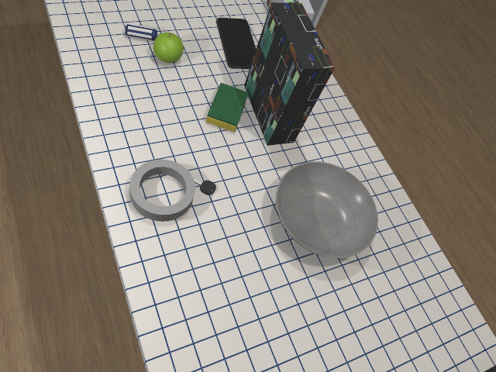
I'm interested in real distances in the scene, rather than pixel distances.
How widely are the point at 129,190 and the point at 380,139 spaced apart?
1.410 m

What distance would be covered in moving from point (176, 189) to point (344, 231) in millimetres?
307

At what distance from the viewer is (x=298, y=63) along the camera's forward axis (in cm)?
68.4

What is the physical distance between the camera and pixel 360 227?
77.0cm

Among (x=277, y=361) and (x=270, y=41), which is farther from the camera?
(x=270, y=41)

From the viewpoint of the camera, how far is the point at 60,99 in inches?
62.54

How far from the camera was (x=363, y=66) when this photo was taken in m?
2.110

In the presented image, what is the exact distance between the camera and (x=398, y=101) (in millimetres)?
2037

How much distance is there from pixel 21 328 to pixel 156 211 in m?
0.759

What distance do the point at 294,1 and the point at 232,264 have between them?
62.3cm

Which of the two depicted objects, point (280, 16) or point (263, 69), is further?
point (263, 69)

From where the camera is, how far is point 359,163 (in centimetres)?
87.7

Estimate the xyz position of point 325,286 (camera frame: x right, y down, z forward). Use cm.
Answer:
(12.8, 16.6, 71.9)

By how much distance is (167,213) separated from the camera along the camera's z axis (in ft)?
2.270

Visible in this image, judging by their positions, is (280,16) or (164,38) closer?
(280,16)

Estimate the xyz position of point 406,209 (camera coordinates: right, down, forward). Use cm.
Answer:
(30.9, 4.6, 84.5)

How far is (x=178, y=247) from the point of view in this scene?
69.2cm

